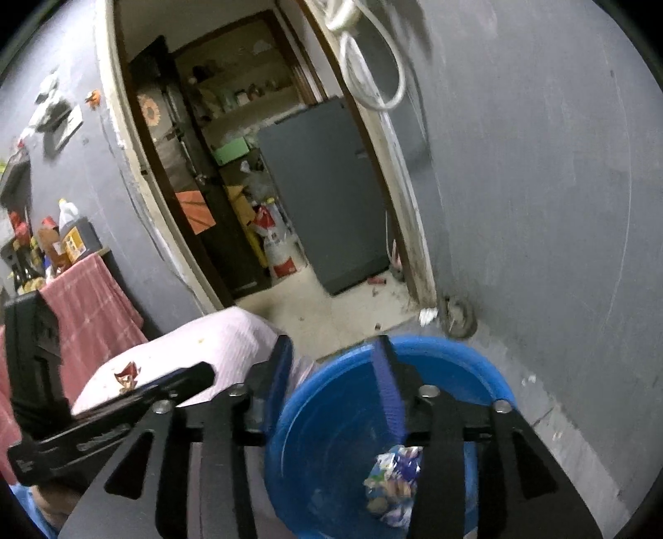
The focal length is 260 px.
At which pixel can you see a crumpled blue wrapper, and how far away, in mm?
(394, 476), 346 mm

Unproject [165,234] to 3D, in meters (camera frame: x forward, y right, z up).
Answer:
(0.661, -0.501, 0.132)

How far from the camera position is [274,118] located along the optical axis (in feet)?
5.358

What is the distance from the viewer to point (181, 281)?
0.726 m

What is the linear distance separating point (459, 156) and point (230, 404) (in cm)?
68.6

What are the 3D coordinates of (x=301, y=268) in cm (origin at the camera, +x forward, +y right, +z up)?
(172.8, -18.4, 6.1)

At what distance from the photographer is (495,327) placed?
0.678 metres

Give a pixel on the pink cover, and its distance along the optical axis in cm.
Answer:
(223, 336), 31.8 cm

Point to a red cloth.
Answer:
[91, 302]

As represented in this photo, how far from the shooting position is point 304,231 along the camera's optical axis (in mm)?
1098

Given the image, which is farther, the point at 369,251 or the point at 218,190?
the point at 218,190

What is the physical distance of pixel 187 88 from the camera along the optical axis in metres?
1.317

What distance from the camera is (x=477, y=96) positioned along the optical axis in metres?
0.355

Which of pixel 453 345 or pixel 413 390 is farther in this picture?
pixel 453 345

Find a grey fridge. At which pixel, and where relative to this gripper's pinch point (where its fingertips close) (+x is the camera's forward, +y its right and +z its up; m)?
[327,191], offset (0.918, -0.009, 0.402)

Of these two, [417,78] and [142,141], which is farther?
[142,141]

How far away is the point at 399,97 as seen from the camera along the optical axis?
1.706 feet

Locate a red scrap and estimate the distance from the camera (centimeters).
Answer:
[127, 371], 30.3 centimeters

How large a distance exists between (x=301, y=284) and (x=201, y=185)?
2.863ft

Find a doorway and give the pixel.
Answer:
(265, 165)

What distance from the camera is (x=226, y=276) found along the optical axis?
62.46 inches

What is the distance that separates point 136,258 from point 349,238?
883 mm

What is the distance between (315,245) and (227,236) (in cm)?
69.1
